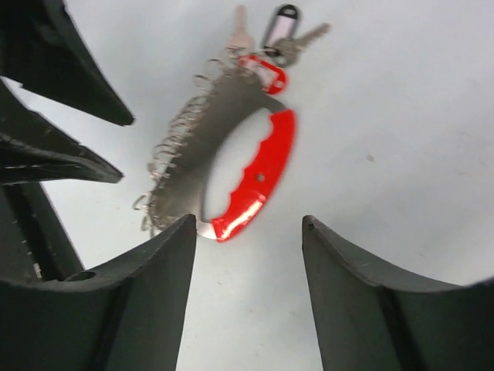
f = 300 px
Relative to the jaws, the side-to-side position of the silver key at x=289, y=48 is 34 mm right.
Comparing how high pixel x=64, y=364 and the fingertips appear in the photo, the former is lower.
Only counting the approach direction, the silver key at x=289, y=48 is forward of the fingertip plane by 168 mm.
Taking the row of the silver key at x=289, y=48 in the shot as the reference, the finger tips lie below it.
